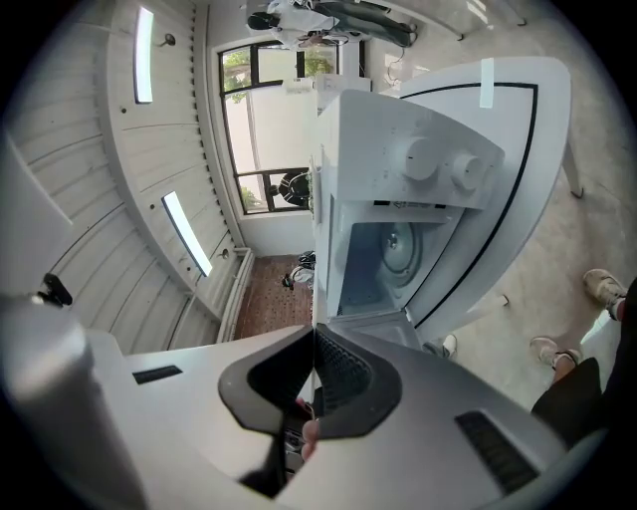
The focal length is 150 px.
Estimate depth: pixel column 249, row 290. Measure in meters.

3.25 m

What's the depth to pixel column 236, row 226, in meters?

3.28 m

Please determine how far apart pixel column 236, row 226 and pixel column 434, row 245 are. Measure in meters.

3.79 m

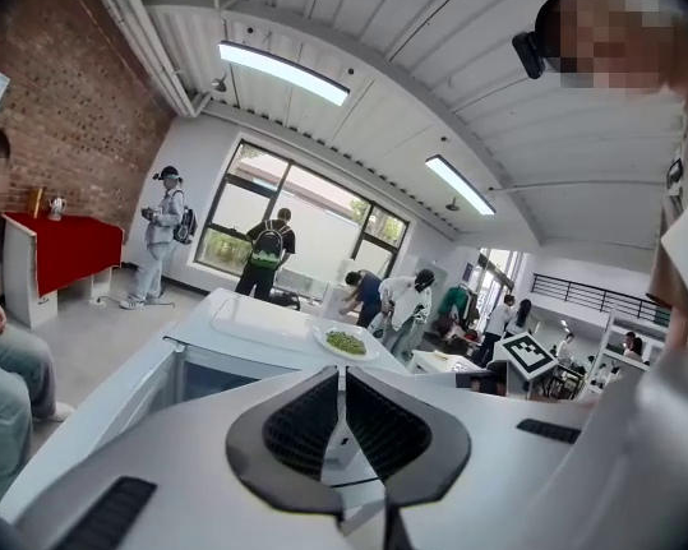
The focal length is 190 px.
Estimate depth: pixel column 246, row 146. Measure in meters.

2.78 m

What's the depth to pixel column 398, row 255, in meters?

4.04 m

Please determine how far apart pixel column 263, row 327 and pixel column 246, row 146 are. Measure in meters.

3.70 m

